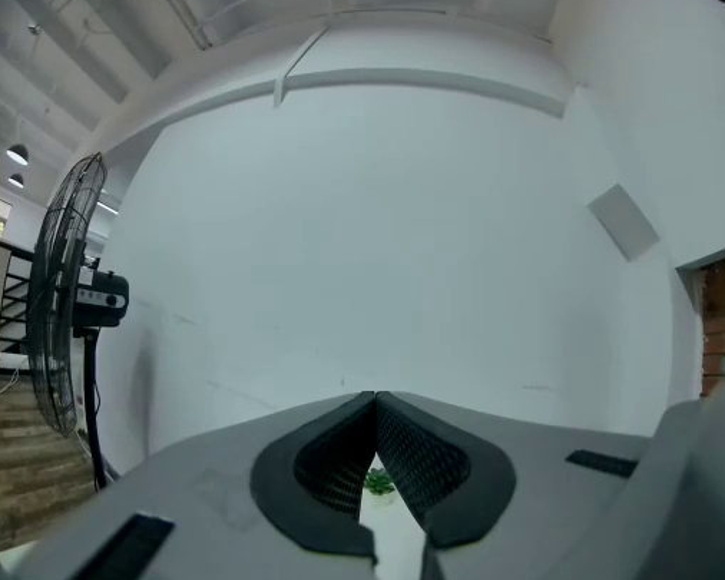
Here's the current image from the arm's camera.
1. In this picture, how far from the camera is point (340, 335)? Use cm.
49.2 centimeters
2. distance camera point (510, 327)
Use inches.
17.2 inches
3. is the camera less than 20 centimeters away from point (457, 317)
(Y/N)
N
